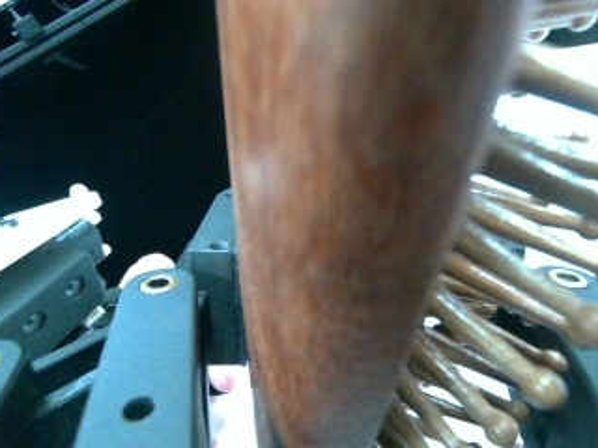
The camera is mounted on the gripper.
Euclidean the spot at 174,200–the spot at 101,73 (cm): 39.0
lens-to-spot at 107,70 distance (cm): 105.0
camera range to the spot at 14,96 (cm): 98.8
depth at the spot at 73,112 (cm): 106.1
